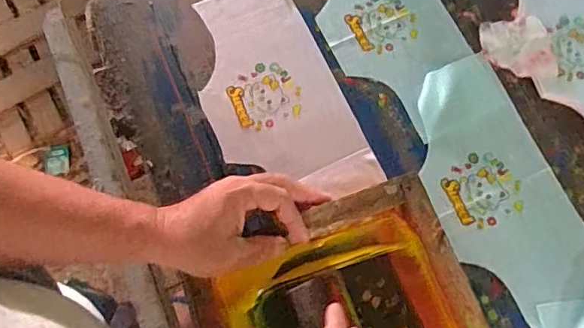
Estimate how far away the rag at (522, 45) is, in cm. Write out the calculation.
Edges: (480, 44), (552, 45)
True size ≈ 8.4 cm
Size in pixels = √((552 − 480)² + (45 − 44)²) = 72 px
Focal length ≈ 520 px
Distance = focal length × true size ÷ size in pixels = 520 × 8.4 ÷ 72 = 60.7 cm
